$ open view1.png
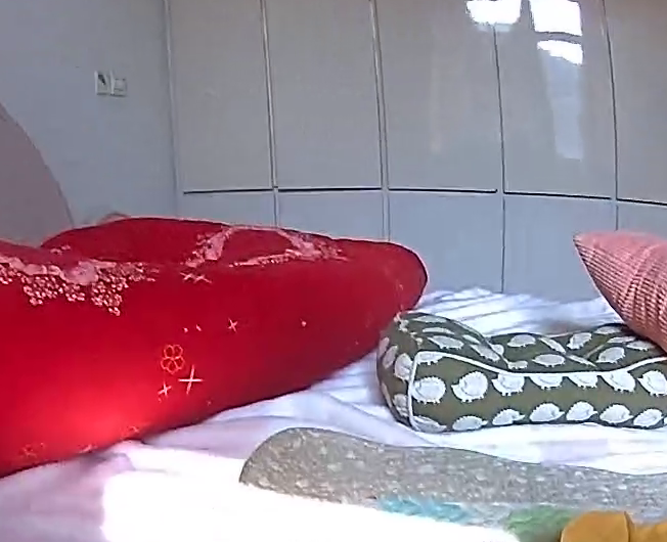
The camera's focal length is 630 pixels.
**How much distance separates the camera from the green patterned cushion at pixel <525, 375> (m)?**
0.74

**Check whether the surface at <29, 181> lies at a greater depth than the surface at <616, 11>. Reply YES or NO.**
NO

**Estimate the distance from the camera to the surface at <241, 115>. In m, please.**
2.39

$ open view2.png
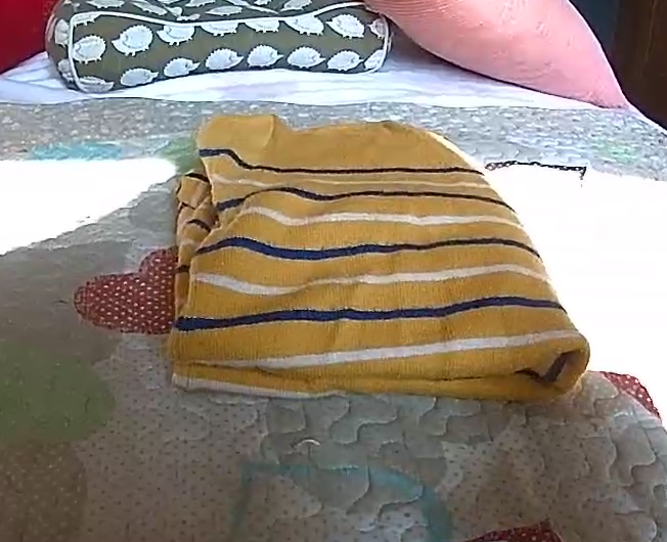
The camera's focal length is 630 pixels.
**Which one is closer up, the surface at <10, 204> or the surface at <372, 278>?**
surface at <372, 278>

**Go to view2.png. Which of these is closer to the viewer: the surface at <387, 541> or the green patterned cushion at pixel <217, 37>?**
surface at <387, 541>

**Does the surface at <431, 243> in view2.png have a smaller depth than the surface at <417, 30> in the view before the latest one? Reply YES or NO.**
YES

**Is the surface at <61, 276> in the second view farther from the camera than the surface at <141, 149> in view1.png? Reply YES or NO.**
NO

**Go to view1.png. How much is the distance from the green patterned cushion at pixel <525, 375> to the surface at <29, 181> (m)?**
1.45

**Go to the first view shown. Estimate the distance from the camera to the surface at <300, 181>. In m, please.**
2.37

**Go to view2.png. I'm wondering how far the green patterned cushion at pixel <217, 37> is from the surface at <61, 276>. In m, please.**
0.43

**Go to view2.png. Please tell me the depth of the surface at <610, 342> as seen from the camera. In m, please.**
0.36

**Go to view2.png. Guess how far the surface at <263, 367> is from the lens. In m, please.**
0.28

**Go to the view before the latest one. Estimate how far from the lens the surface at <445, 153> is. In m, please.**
2.22

